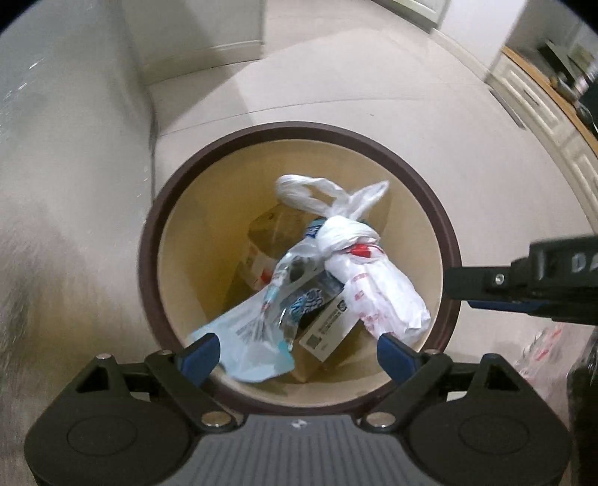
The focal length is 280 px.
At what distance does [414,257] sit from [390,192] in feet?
0.216

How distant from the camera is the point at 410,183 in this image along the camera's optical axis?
0.751 feet

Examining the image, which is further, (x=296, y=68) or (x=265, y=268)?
(x=296, y=68)

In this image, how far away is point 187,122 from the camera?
0.575m

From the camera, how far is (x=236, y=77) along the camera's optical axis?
26.00 inches

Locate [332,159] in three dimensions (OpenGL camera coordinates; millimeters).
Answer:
(34, 112, -258)

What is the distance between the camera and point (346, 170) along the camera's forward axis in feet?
0.859

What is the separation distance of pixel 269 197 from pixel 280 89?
1.809 feet

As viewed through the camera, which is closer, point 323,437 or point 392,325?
point 323,437

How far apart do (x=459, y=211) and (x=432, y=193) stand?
1.419 feet

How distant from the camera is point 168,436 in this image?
0.051 m

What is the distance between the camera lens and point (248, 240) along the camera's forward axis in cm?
31.8

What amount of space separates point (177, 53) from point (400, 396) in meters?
0.947

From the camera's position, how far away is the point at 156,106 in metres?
0.593

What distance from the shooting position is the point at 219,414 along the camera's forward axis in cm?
6.4

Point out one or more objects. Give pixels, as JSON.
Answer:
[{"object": "knotted white plastic bag", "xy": [378, 283]}, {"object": "cardboard box", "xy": [325, 329]}, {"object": "light blue pouch", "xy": [246, 336]}]

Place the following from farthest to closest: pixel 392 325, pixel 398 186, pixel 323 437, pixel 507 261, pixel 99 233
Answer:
pixel 507 261
pixel 99 233
pixel 398 186
pixel 392 325
pixel 323 437

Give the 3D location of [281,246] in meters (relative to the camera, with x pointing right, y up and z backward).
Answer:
(-0.018, 0.029, -0.303)
